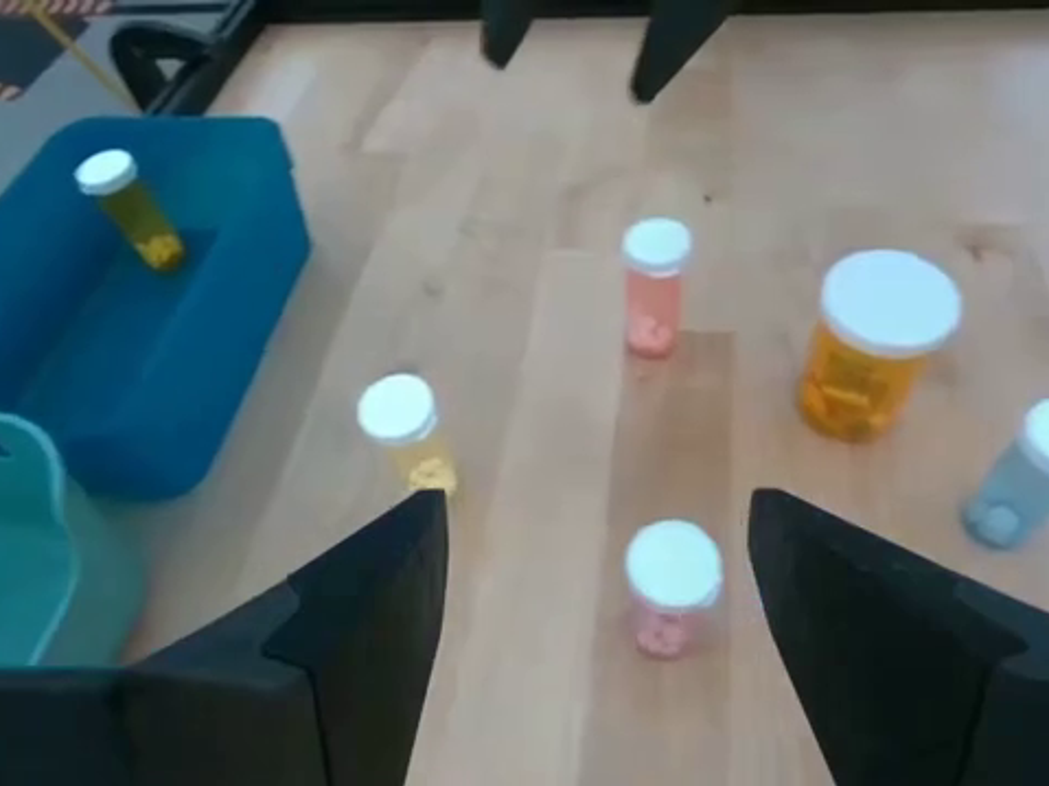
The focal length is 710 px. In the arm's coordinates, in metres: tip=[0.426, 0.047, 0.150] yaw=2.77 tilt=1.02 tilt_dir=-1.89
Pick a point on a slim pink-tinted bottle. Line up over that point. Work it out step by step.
Slim pink-tinted bottle: at (655, 248)
Going straight down, the gripper lands at: (614, 751)
Error right in the picture ≈ 0.027 m
Error up in the picture ≈ 0.163 m
Picture right, in the arm's axes = (cos(yaw), sin(yaw)) = (cos(2.77), sin(2.77)) = (-0.932, 0.363)
Picture up, in the arm's axes = (-sin(yaw), cos(yaw)) = (-0.363, -0.932)
Move = error right × picture right + error up × picture up = 0.027 × (-0.932, 0.363) + 0.163 × (-0.363, -0.932) = (-0.084, -0.142) m
Goal = tip + move = (0.426, 0.047) + (-0.084, -0.142) = (0.342, -0.095) m
Distance to move = √((-0.084)² + (-0.142)²) = 0.165 m
Lined up before the move (within 0.02 m)? 0.165 ≥ 0.02, so no
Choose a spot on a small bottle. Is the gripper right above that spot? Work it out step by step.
Small bottle: at (106, 176)
Going straight down, the gripper lands at: (614, 751)
Error right in the picture ≈ -0.223 m
Error up in the picture ≈ 0.237 m
Picture right, in the arm's axes = (cos(yaw), sin(yaw)) = (cos(2.77), sin(2.77)) = (-0.932, 0.363)
Picture up, in the arm's axes = (-sin(yaw), cos(yaw)) = (-0.363, -0.932)
Move = error right × picture right + error up × picture up = -0.223 × (-0.932, 0.363) + 0.237 × (-0.363, -0.932) = (0.122, -0.302) m
Goal = tip + move = (0.426, 0.047) + (0.122, -0.302) = (0.548, -0.255) m
Distance to move = √(0.122² + (-0.302)²) = 0.326 m
Lined up (within 0.02 m)? 0.326 ≥ 0.02, so no
